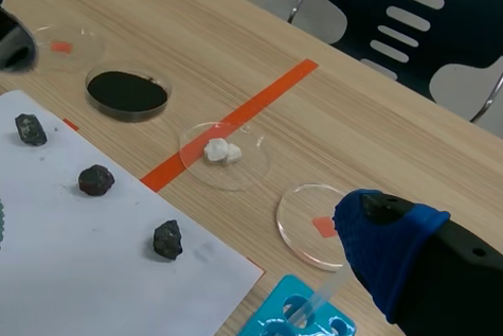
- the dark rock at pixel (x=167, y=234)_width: 2.1 cm
